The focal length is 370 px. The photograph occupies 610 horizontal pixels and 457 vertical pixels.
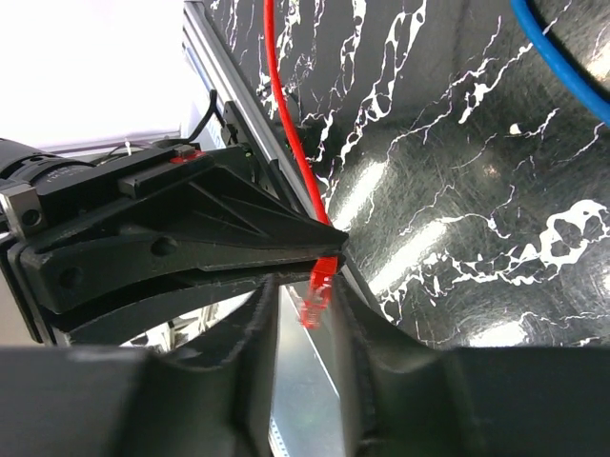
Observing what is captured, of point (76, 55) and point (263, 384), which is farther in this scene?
point (76, 55)

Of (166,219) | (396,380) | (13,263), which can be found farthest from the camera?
(166,219)

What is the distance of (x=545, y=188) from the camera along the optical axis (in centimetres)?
19.9

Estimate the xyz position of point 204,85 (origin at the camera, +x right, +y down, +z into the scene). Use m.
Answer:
(-0.169, -0.239, 0.601)

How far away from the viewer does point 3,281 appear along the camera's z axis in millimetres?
133

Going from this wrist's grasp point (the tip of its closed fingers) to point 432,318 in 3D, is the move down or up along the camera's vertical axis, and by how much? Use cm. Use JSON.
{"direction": "down", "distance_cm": 4.9}

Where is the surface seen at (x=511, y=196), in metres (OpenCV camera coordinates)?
(0.118, -0.021, 0.216)

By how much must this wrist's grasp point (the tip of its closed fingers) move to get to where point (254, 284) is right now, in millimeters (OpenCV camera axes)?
(-23, 4, 22)

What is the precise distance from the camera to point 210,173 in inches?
7.36

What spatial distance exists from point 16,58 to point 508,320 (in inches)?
28.97

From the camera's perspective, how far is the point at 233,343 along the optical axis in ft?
0.26

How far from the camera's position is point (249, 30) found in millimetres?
434

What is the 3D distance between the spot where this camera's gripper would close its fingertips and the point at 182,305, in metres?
0.06

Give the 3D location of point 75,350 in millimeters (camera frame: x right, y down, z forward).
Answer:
(-22, 11, 34)

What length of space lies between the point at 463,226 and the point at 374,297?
0.434ft

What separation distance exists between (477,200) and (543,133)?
5.5 centimetres

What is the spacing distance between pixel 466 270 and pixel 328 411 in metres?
0.34

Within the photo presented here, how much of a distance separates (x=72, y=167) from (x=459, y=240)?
234mm

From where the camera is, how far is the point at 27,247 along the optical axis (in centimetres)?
12.5

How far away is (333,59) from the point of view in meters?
0.32

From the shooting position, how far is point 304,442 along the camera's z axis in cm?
60.9

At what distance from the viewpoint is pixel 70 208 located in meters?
0.15

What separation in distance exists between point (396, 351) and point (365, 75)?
0.868 ft

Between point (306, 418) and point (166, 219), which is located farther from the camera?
point (306, 418)

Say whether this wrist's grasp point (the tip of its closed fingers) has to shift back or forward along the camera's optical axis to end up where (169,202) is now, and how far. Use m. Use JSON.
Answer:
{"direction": "forward", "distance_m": 0.020}

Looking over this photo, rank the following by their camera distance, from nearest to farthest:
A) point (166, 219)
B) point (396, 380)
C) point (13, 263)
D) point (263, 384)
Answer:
point (396, 380)
point (263, 384)
point (13, 263)
point (166, 219)

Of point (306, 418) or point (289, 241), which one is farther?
point (306, 418)
